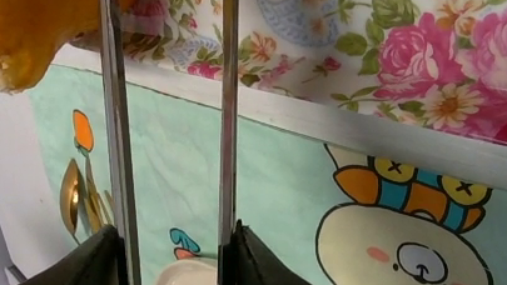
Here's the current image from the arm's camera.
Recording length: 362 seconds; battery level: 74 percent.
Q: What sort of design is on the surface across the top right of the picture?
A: It has a printed pattern of pink roses, smaller flowers and green leaves.
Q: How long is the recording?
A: 362 seconds
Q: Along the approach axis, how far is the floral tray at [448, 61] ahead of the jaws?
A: Approx. 3.8 centimetres
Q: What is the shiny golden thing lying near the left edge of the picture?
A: It looks like a gold-coloured spoon.
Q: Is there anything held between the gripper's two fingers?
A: No, nothing between them
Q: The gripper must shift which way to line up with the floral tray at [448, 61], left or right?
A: Right
